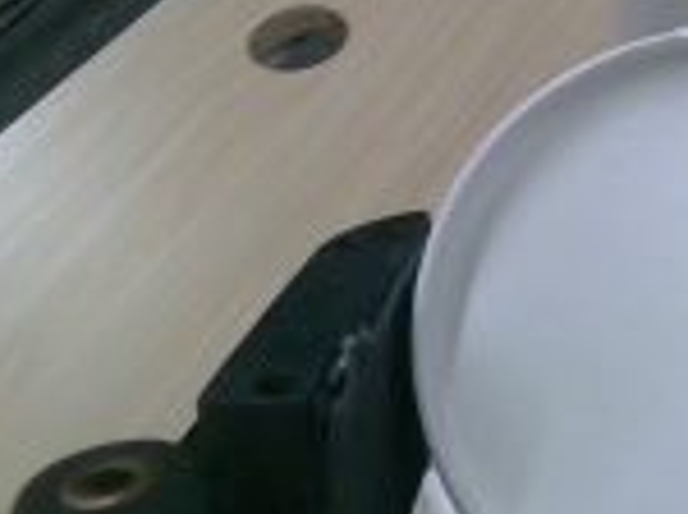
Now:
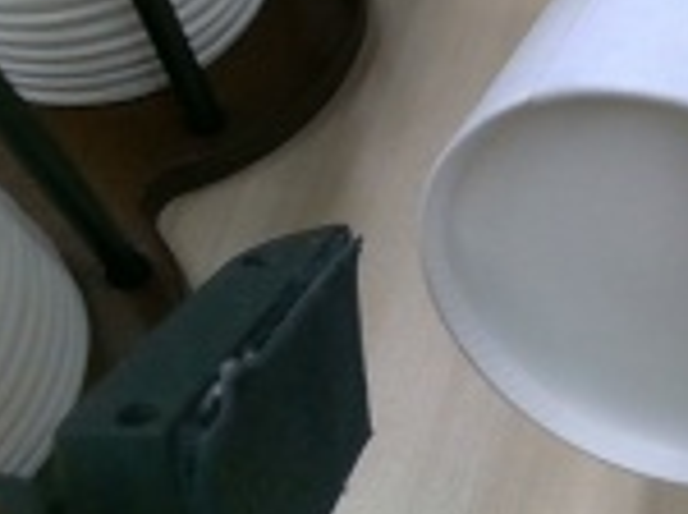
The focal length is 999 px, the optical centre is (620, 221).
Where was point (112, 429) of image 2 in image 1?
on the gripper
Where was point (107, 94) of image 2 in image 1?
out of view
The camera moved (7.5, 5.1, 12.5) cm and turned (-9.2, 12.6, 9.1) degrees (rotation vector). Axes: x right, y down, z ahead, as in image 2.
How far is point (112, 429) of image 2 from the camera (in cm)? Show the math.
Same point in image 1: it moves with the camera, so can't triangulate
Depth by eye: about 6.2 cm
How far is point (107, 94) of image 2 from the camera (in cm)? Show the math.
Same point in image 1: out of view, so can't triangulate
Depth by eye: about 21.3 cm
